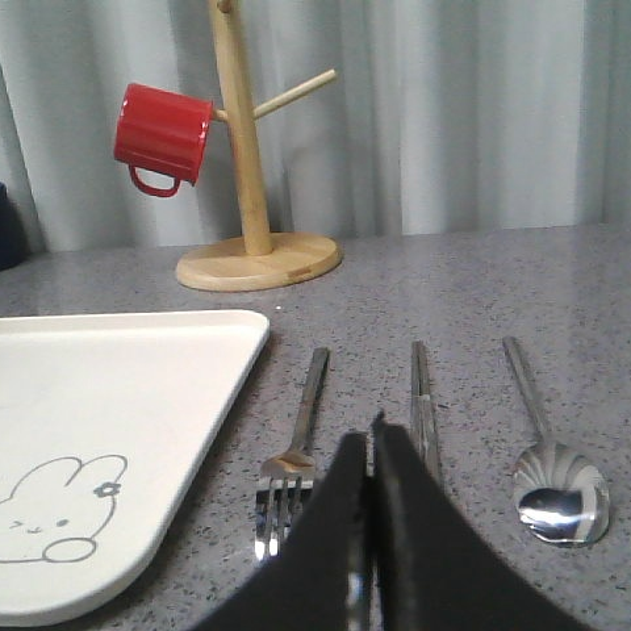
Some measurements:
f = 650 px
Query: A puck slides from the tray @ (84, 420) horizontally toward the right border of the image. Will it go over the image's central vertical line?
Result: Yes
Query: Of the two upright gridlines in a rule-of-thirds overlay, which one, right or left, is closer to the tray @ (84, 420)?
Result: Left
